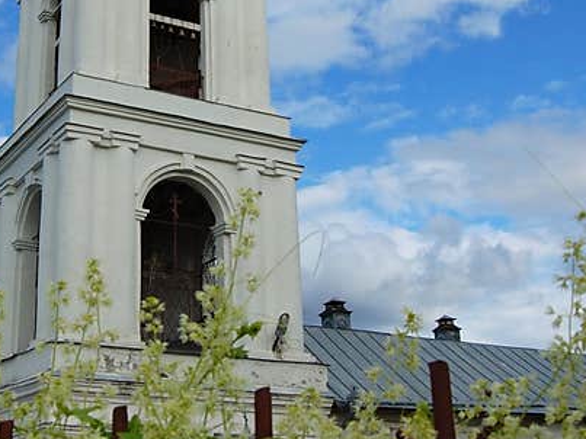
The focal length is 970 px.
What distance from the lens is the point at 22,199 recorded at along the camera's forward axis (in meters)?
16.8

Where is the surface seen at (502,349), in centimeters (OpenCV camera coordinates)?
(598, 374, 2900)

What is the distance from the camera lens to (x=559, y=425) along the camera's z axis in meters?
1.71

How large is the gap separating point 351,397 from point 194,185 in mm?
6213

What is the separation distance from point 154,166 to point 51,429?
1428 centimetres

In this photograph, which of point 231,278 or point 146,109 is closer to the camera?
point 231,278

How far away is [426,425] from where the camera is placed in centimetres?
179

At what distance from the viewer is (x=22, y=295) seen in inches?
658

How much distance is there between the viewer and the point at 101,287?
87.3 inches

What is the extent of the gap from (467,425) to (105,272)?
12866 millimetres

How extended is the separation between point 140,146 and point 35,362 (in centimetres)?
413

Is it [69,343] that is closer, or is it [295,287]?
[69,343]

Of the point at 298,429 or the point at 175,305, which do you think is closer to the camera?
the point at 298,429

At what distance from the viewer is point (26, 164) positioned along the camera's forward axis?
16.8 m

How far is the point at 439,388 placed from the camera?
1904 millimetres

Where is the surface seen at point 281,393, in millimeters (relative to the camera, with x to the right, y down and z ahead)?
(-202, 2707, 15267)

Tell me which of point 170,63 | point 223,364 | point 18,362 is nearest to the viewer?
point 223,364

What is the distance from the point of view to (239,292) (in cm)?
1455

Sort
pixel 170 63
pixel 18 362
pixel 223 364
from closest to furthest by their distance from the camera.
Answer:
pixel 223 364 < pixel 18 362 < pixel 170 63

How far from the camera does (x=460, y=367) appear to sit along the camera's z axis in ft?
85.6

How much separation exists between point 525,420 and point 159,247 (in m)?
15.6

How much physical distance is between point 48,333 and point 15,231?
2.93 meters

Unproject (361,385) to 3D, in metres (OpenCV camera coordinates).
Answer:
(1.45, 3.63, 21.57)
